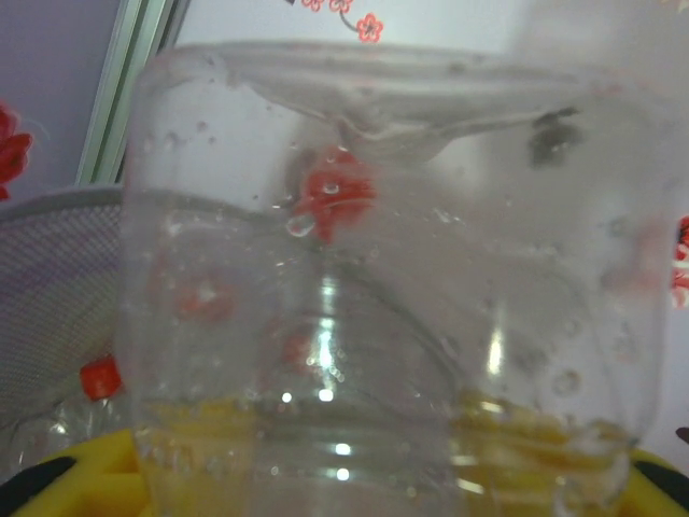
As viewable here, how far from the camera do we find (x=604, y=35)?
0.976 feet

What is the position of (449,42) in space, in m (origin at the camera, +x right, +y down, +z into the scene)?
(0.081, -0.166, 0.323)

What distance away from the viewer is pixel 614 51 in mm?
300

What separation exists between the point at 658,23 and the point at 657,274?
19.9cm

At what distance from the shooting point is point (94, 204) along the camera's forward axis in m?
0.182

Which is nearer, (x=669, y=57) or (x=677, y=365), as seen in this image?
(x=669, y=57)

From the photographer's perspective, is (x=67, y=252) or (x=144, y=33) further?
(x=144, y=33)

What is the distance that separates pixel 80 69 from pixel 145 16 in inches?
2.72

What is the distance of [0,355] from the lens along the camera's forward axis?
0.638 feet

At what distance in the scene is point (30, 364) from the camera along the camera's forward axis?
213mm

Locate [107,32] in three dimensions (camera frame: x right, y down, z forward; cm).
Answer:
(-19.4, -18.4, 34.3)

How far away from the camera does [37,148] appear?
35.7 centimetres

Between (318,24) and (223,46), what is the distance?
8.5 centimetres

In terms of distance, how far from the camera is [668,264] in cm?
35.8

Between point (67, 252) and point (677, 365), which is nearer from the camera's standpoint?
point (67, 252)

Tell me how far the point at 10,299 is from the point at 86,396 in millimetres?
94

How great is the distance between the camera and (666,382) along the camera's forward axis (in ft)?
1.338
